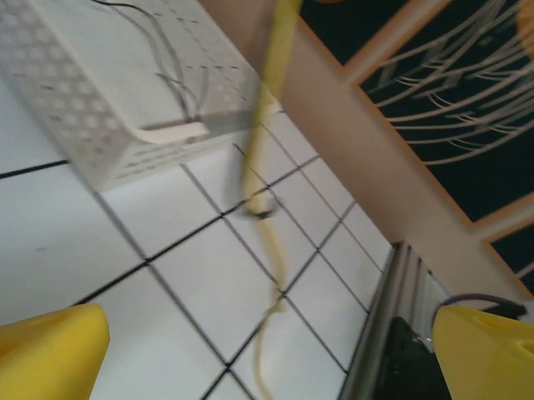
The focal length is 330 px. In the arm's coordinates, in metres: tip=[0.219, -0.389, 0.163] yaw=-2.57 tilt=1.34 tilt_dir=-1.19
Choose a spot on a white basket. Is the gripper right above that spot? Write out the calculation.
White basket: pixel (80, 62)
Spot straight below the gripper: below the picture
Gap right in the picture ≈ -0.098 m
Gap up in the picture ≈ 0.160 m
Picture right, in the arm's axes = (cos(yaw), sin(yaw)) = (cos(-2.57), sin(-2.57)) = (-0.841, -0.541)
Picture up, in the arm's axes = (-sin(yaw), cos(yaw)) = (0.541, -0.841)
Move = gap right * picture right + gap up * picture up = -0.098 * (-0.841, -0.541) + 0.160 * (0.541, -0.841) = (0.169, -0.082) m
New position = tip + move = (0.219, -0.389) + (0.169, -0.082) = (0.388, -0.471) m
Distance to move = sqrt(0.169^2 + (-0.082)^2) = 0.188 m
Lined up (within 0.02 m)? 0.188 >= 0.02, so no
